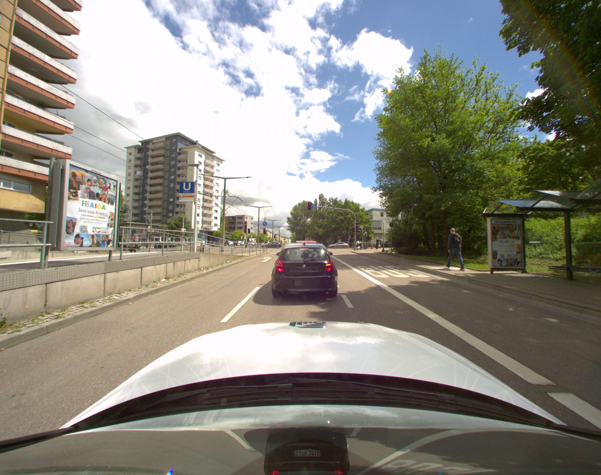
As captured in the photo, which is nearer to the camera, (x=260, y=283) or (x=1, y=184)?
(x=260, y=283)

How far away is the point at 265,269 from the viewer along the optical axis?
11.6 m

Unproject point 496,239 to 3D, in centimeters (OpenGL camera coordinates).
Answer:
(770, -11, -905)

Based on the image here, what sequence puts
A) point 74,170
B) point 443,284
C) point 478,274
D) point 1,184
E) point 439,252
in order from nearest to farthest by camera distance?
point 74,170
point 443,284
point 478,274
point 439,252
point 1,184

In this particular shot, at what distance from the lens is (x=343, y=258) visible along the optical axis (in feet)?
58.1

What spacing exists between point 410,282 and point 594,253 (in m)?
9.89

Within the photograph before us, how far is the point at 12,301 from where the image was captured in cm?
373

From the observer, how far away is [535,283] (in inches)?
260

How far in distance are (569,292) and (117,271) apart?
11.4m

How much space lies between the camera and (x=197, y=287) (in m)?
7.14

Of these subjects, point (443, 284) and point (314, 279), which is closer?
point (314, 279)

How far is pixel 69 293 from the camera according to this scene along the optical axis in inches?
182

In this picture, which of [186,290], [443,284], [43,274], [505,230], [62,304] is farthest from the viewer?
[505,230]

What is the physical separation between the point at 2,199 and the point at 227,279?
26656 millimetres

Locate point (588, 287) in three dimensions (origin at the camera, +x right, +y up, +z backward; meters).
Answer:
(7.81, -1.40, -6.18)

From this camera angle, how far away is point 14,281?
3.77m

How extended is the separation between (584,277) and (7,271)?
16.4m

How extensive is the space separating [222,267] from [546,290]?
471 inches

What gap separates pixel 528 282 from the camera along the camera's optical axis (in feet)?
22.4

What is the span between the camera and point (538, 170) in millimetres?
21944

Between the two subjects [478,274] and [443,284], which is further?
[478,274]

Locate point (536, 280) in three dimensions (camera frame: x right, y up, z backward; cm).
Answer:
(753, -141, -730)

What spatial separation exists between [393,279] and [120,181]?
9.04 metres
